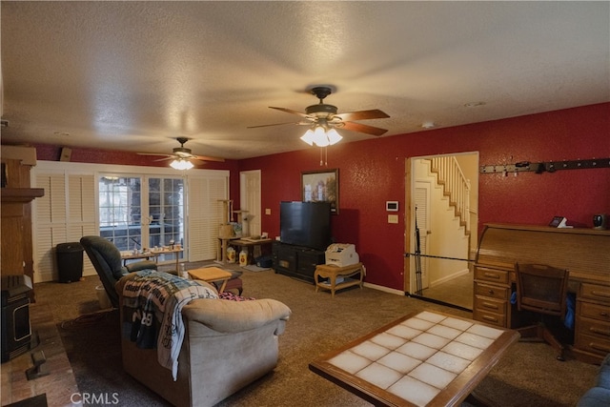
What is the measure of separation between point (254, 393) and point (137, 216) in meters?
5.35

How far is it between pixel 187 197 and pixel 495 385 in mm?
6424

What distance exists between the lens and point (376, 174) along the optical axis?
520 centimetres

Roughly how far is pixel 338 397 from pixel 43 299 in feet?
14.7

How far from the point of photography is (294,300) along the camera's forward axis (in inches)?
182

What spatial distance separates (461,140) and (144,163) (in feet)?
19.4

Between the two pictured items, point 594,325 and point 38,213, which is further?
point 38,213

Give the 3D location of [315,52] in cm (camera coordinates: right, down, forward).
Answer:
(7, -93, 203)

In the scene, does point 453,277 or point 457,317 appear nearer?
point 457,317

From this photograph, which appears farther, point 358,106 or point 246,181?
point 246,181

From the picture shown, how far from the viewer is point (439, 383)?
1705 mm

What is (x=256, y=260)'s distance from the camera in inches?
270

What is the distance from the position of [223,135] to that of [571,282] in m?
4.48

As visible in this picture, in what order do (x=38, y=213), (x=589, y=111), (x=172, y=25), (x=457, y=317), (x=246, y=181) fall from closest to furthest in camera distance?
1. (x=172, y=25)
2. (x=457, y=317)
3. (x=589, y=111)
4. (x=38, y=213)
5. (x=246, y=181)

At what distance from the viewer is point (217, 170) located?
7707 millimetres

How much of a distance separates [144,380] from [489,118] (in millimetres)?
4350

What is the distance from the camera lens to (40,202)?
5.60 m

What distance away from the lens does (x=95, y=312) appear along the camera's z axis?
412 centimetres

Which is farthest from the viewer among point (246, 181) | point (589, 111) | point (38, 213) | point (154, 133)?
point (246, 181)

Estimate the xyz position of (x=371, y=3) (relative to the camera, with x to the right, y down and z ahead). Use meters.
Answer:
(0.31, -0.92, 1.51)

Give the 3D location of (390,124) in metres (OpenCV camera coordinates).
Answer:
(1.08, -1.00, 4.15)

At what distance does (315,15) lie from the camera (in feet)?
5.28

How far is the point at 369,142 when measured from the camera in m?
5.25
